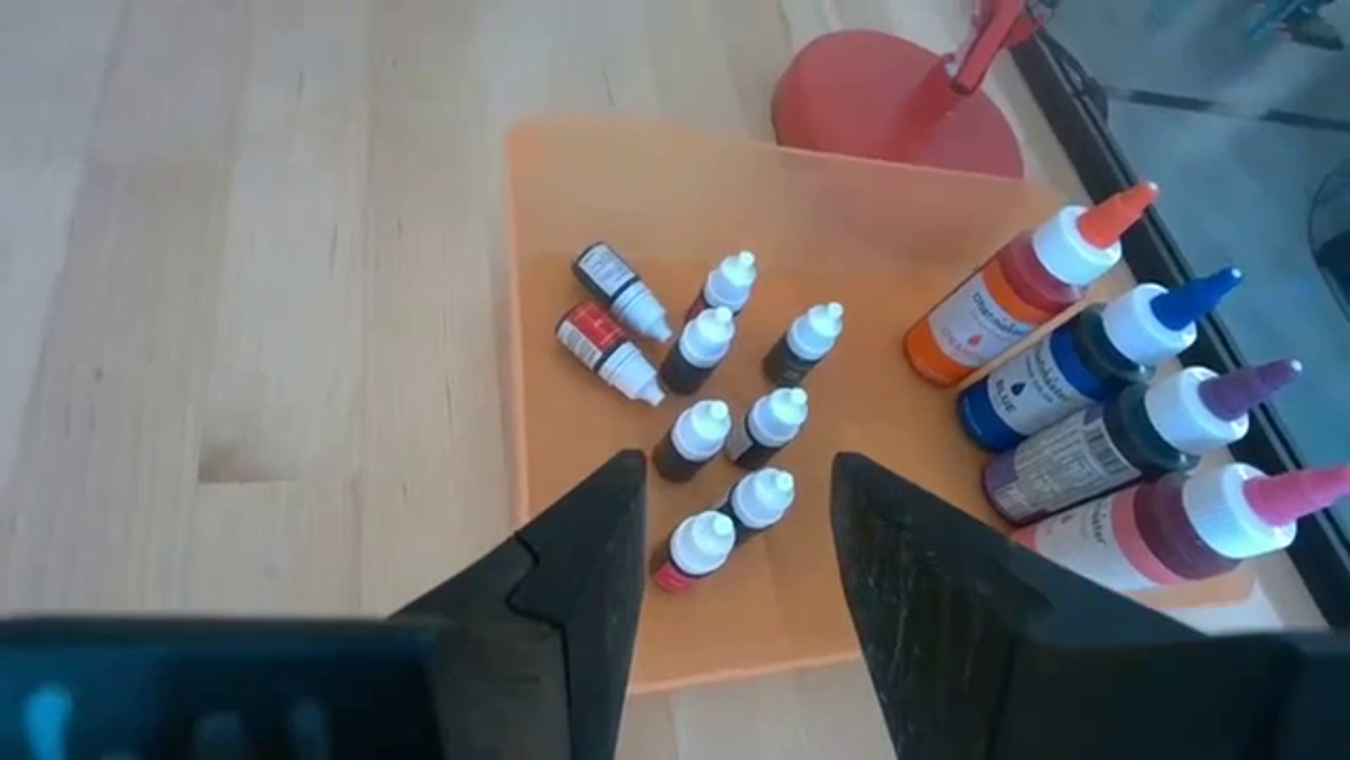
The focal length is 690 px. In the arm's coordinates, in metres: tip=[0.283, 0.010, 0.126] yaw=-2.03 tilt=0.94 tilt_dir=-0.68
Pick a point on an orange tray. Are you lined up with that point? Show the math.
Orange tray: pixel (667, 651)
Spot straight below the gripper: (591, 648)
Gap right in the picture ≈ 0.026 m
Gap up in the picture ≈ 0.001 m
Picture right, in the arm's axes = (cos(yaw), sin(yaw)) = (cos(-2.03), sin(-2.03)) = (-0.443, -0.896)
Picture up, in the arm's axes = (-sin(yaw), cos(yaw)) = (0.896, -0.443)
Move = gap right × picture right + gap up × picture up = 0.026 × (-0.443, -0.896) + 0.001 × (0.896, -0.443) = (-0.011, -0.024) m
Target = tip + move = (0.283, 0.010) + (-0.011, -0.024) = (0.272, -0.014) m
Distance to move = √((-0.011)² + (-0.024)²) = 0.026 m
Lined up (within 0.02 m)? 0.026 ≥ 0.02, so no
